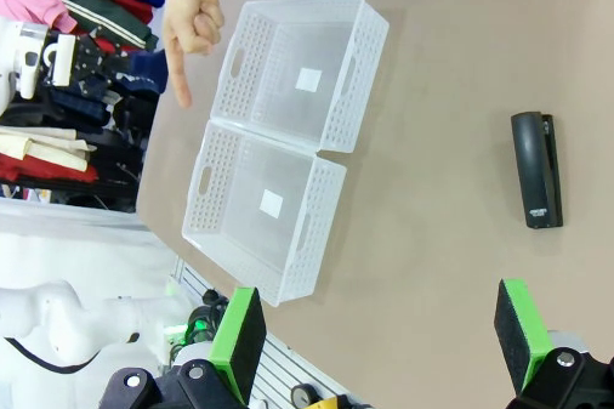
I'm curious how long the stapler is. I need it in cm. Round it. 11 centimeters
